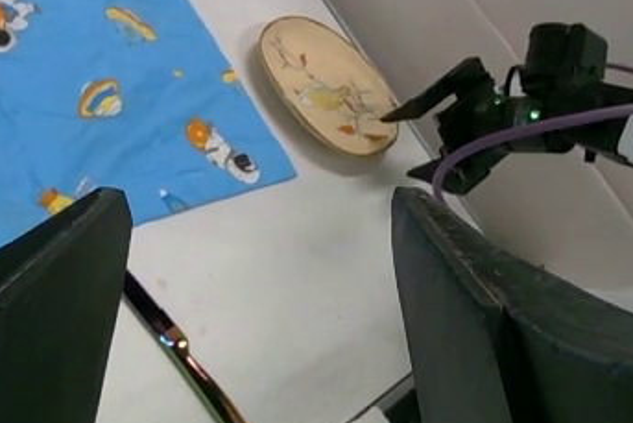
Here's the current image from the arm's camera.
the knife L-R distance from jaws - left by 3.0 in
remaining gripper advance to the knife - 5.0 in
